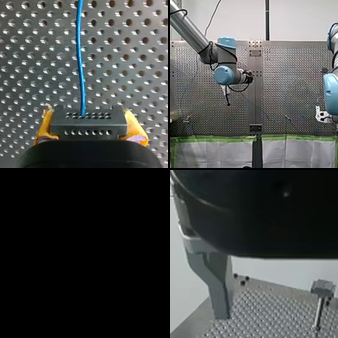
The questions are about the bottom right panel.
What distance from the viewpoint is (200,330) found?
2.593 feet

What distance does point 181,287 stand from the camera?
1710 mm

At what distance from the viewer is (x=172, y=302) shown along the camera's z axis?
1.75m

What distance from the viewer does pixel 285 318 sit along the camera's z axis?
34.01 inches

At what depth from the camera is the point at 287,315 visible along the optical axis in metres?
0.88

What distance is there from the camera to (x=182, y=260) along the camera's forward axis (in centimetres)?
166.1

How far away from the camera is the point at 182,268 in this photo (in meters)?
1.68

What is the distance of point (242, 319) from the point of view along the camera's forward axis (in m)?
0.84

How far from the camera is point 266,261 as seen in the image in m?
1.52
